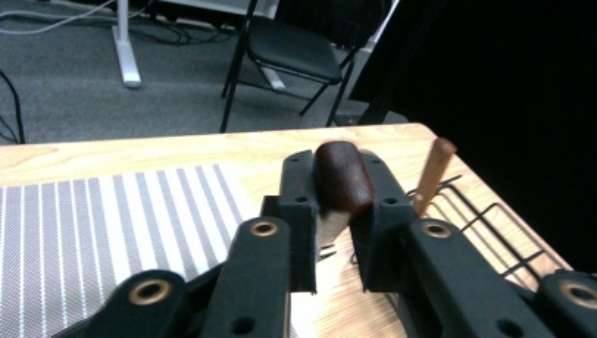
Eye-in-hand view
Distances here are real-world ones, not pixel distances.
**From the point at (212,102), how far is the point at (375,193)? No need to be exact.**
60 inches

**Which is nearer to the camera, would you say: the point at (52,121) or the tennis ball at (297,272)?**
I can't answer that: there isn't a tennis ball in the photo.

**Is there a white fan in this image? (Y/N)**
N

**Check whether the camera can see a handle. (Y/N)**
Y

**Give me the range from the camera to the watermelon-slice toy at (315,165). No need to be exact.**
I don't see the watermelon-slice toy anywhere in the frame.

